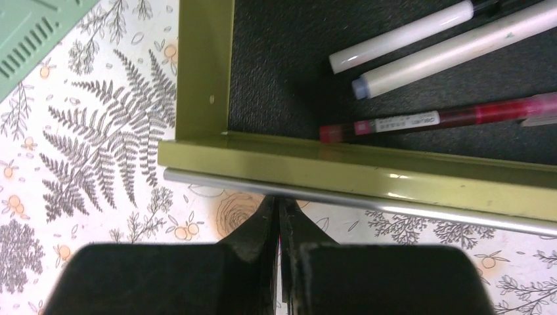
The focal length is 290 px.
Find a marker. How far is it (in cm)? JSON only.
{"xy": [534, 20], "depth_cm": 12.3}
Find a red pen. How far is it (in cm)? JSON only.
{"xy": [515, 109], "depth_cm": 13.2}
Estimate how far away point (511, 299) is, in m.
0.160
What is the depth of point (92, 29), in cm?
20.1
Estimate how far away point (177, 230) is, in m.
0.200
